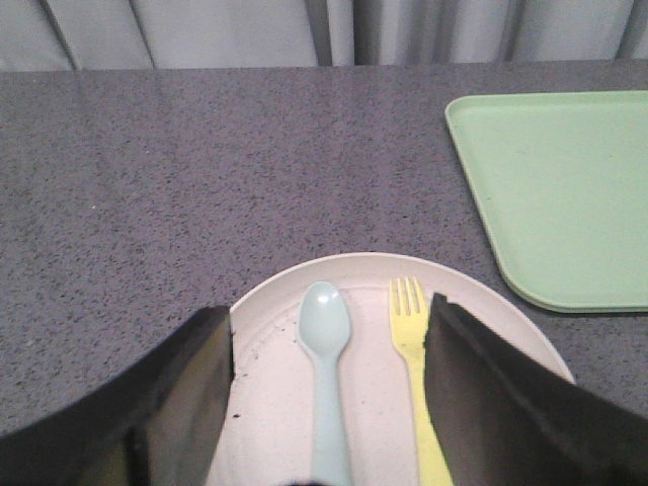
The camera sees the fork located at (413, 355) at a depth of 28.9 centimetres.
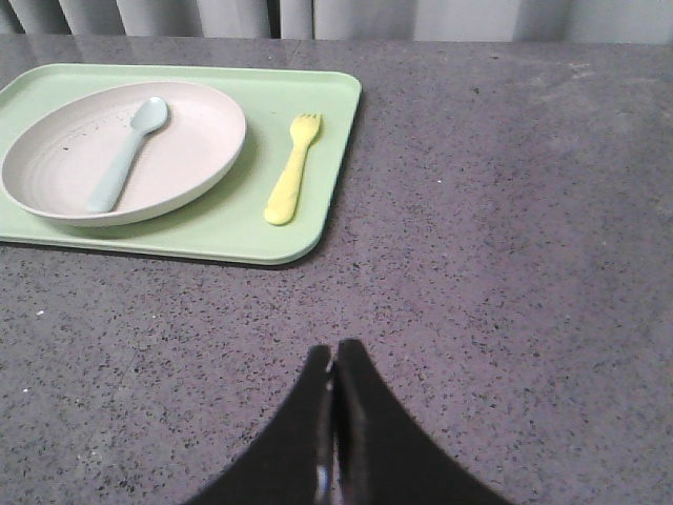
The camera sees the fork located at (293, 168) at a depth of 43.4 centimetres.
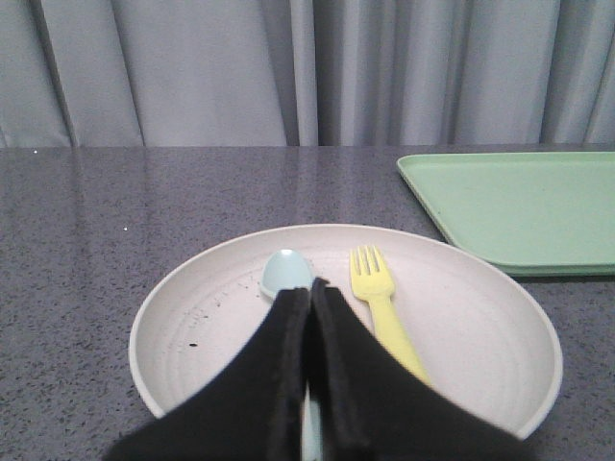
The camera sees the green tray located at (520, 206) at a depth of 42.4 centimetres.
